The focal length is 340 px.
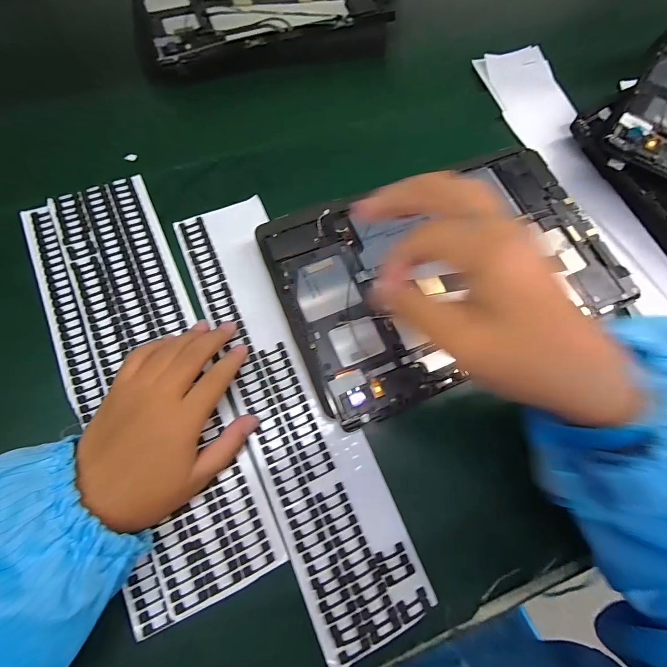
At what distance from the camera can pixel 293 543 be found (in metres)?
0.21

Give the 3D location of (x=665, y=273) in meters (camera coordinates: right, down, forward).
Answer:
(0.276, -0.050, 0.282)

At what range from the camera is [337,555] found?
211 millimetres

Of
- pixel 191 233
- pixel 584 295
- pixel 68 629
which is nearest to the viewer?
pixel 68 629

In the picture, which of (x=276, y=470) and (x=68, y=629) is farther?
(x=276, y=470)

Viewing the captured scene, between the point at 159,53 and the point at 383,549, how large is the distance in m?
0.44

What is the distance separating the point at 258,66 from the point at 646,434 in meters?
0.40

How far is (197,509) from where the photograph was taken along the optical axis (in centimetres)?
21.3

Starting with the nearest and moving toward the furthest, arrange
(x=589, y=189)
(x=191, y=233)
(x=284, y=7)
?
(x=191, y=233) < (x=589, y=189) < (x=284, y=7)

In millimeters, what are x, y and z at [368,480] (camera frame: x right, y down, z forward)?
(23, 98, 226)

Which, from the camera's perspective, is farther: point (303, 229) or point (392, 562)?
point (303, 229)

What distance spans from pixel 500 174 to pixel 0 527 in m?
0.38

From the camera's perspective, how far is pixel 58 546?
0.537 feet

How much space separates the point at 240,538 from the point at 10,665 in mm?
105

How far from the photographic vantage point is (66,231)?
262 millimetres

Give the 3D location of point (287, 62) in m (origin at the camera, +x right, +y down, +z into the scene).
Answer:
(-0.045, -0.267, 0.335)

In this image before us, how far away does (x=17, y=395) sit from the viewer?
0.32 meters

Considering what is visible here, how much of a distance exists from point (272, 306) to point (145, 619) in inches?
8.10

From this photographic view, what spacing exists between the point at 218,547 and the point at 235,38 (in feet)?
1.40

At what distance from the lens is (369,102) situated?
0.36 meters

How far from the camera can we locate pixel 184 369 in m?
0.21

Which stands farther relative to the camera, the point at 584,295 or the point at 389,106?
the point at 389,106

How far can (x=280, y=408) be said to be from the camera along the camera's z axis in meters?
0.24
